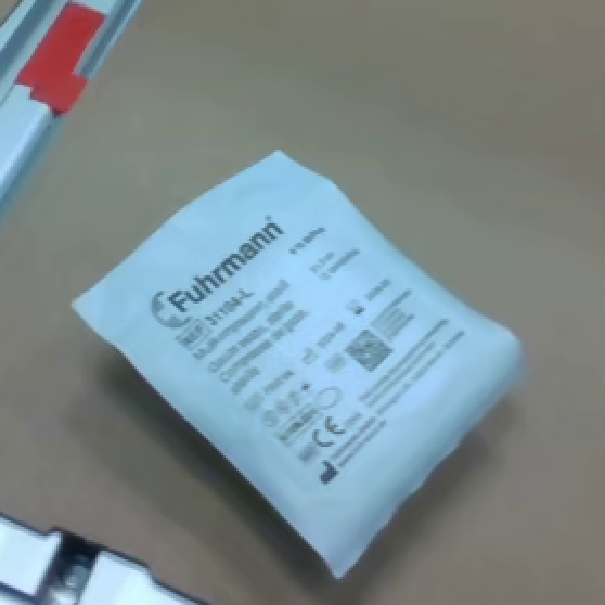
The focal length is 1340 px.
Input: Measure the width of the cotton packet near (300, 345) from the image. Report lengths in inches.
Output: roughly 3.4 in
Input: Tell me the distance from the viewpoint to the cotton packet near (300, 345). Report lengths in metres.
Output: roughly 0.315 m
